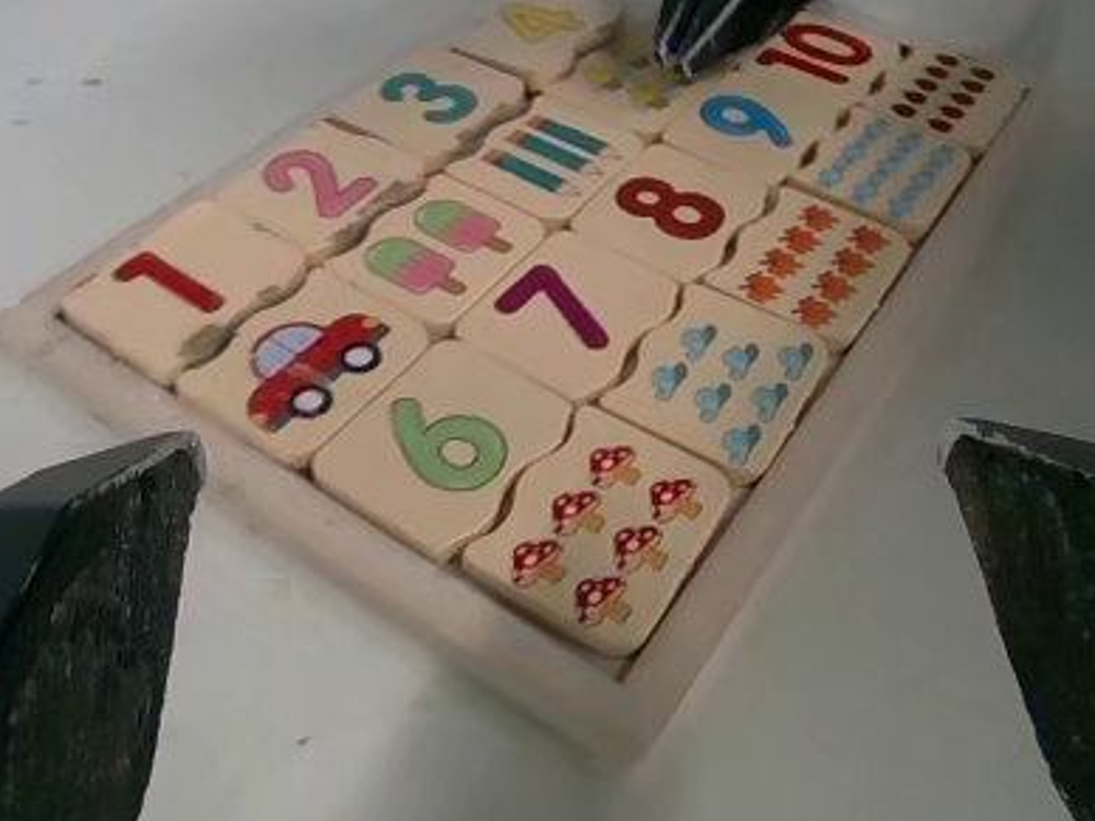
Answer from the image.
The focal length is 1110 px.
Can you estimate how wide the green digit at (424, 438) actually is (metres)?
roughly 0.017 meters
